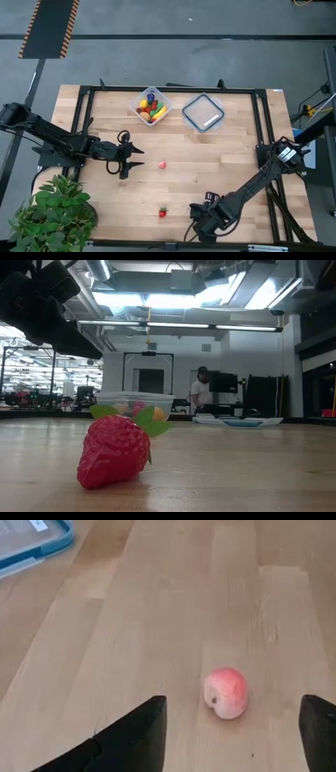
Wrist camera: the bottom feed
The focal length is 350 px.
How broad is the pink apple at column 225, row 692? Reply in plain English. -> Maybe 1.2 in.
